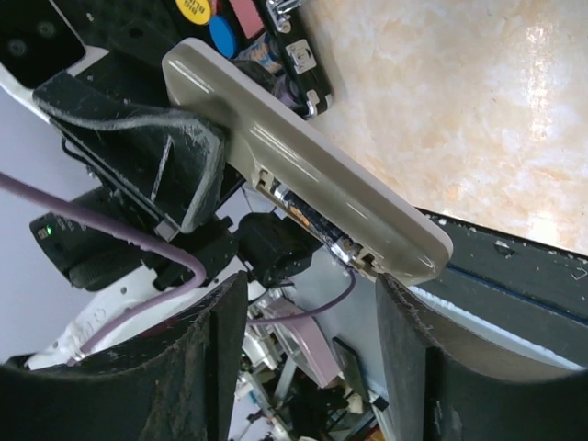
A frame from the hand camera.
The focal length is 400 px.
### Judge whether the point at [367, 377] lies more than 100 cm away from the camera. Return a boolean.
False

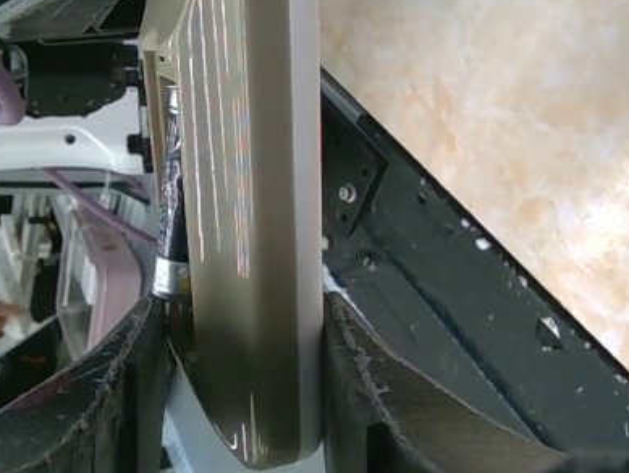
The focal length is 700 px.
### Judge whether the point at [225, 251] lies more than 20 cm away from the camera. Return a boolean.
False

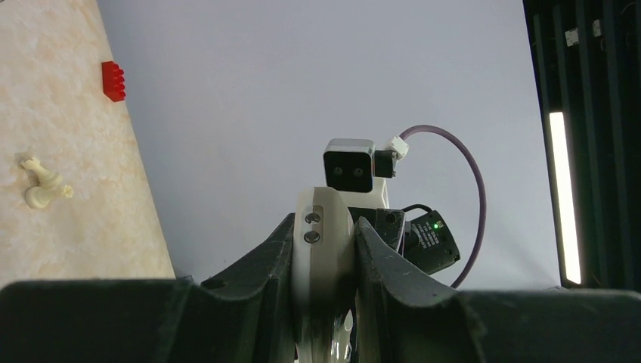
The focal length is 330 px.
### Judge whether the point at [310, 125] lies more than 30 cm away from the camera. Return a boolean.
True

